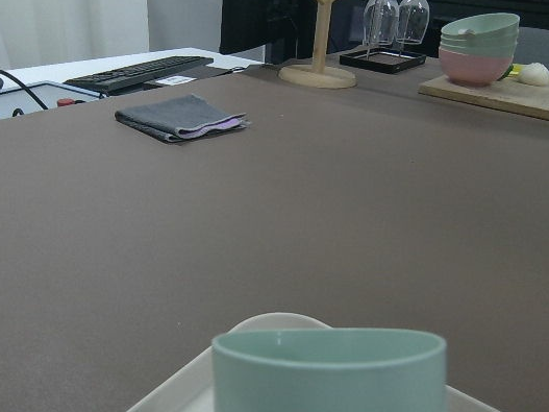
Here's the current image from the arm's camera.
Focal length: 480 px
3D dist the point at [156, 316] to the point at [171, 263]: 2.3 inches.
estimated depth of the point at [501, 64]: 33.3 inches.
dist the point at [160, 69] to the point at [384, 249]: 40.1 inches.
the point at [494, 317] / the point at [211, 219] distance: 8.8 inches.
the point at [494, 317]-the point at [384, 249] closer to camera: The point at [494, 317].
